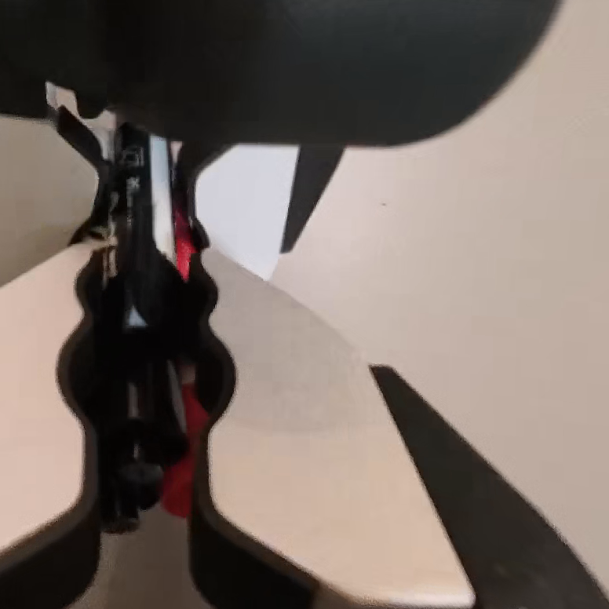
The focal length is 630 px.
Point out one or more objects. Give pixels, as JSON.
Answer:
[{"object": "red cap", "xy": [180, 483]}]

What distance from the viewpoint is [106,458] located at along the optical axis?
0.371 ft

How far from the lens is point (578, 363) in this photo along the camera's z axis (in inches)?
8.76

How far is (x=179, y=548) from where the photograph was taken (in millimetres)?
187

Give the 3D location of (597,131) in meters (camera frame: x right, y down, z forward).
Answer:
(0.104, -0.067, 0.277)

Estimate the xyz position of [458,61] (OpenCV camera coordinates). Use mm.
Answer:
(13, -22, 63)

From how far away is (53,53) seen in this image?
0.395 feet

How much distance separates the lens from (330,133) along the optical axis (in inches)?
2.62

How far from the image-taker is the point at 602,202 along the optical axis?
0.257 meters

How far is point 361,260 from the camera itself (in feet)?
0.798

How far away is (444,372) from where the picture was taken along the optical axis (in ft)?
0.722
